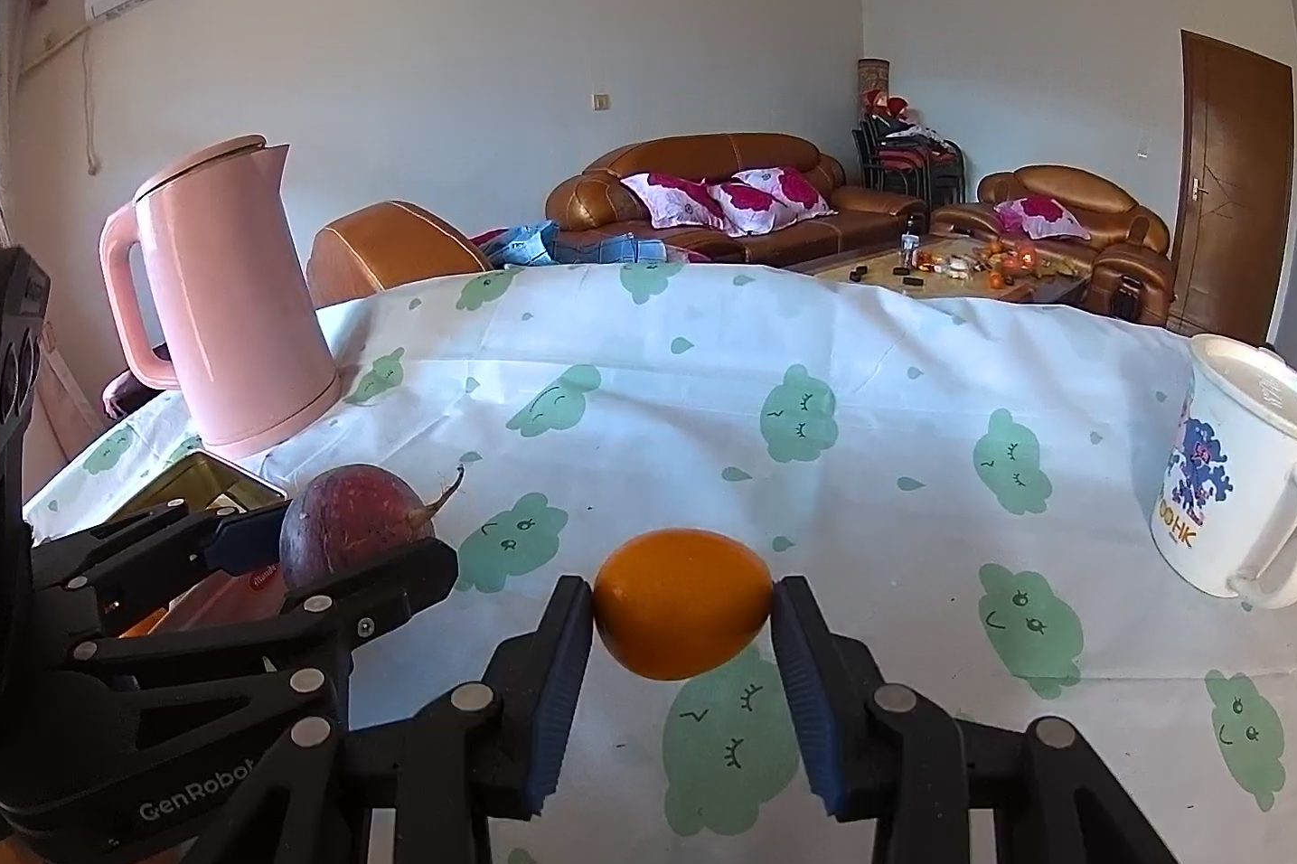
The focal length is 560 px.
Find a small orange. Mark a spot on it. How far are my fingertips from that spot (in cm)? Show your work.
Where the fingertips would meet: at (682, 601), depth ≈ 12.9 cm
Small orange: at (679, 598), depth ≈ 11.2 cm
Forward = object depth − fingertip depth = 11.2 − 12.9 = -1.7 cm
Right of the fingertips ≈ -0.1 cm
Down from the fingertips ≈ -0.5 cm
Total distance = √(forward² + right² + down²) = √((-1.7)² + (-0.1)² + (-0.5)²) = 1.8 cm
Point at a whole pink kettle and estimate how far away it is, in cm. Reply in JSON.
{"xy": [252, 366], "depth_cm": 31.3}
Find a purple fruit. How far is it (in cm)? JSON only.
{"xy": [352, 512], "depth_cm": 13.0}
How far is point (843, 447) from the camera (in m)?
0.281
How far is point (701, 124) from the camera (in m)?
2.898
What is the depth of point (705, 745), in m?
0.153
